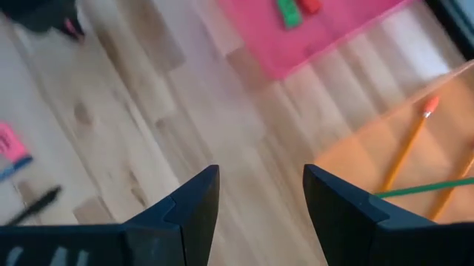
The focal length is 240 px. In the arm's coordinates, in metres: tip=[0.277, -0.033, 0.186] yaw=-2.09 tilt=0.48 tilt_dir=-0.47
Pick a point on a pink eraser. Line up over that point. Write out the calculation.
Pink eraser: at (13, 151)
Spot straight below the gripper: (253, 166)
Offset right in the image ≈ -0.300 m
Offset up in the image ≈ 0.017 m
Image right, in the arm's axes = (cos(yaw), sin(yaw)) = (cos(-2.09), sin(-2.09)) = (-0.496, -0.868)
Image up, in the arm's axes = (-sin(yaw), cos(yaw)) = (0.868, -0.496)
Move = offset right * image right + offset up * image up = -0.300 * (-0.496, -0.868) + 0.017 * (0.868, -0.496) = (0.164, 0.252) m
New position = tip + move = (0.277, -0.033) + (0.164, 0.252) = (0.441, 0.219) m
Length of the move = sqrt(0.164^2 + 0.252^2) = 0.301 m
Lined up before moving (within 0.02 m)? 0.301 >= 0.02, so no
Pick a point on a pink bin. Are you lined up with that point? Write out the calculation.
Pink bin: at (282, 48)
Spot straight below the gripper: (253, 166)
Offset right in the image ≈ 0.039 m
Offset up in the image ≈ 0.157 m
Image right, in the arm's axes = (cos(yaw), sin(yaw)) = (cos(-2.09), sin(-2.09)) = (-0.496, -0.868)
Image up, in the arm's axes = (-sin(yaw), cos(yaw)) = (0.868, -0.496)
Move = offset right * image right + offset up * image up = 0.039 * (-0.496, -0.868) + 0.157 * (0.868, -0.496) = (0.117, -0.112) m
New position = tip + move = (0.277, -0.033) + (0.117, -0.112) = (0.394, -0.145) m
Length of the move = sqrt(0.117^2 + (-0.112)^2) = 0.162 m
Lined up (within 0.02 m)? 0.162 >= 0.02, so no
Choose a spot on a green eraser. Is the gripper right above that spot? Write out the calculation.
Green eraser: at (290, 14)
Spot straight below the gripper: (253, 166)
Offset right in the image ≈ 0.049 m
Offset up in the image ≈ 0.201 m
Image right, in the arm's axes = (cos(yaw), sin(yaw)) = (cos(-2.09), sin(-2.09)) = (-0.496, -0.868)
Image up, in the arm's axes = (-sin(yaw), cos(yaw)) = (0.868, -0.496)
Move = offset right * image right + offset up * image up = 0.049 * (-0.496, -0.868) + 0.201 * (0.868, -0.496) = (0.150, -0.142) m
New position = tip + move = (0.277, -0.033) + (0.150, -0.142) = (0.427, -0.175) m
Length of the move = sqrt(0.150^2 + (-0.142)^2) = 0.207 m
Lined up (within 0.02 m)? 0.207 >= 0.02, so no
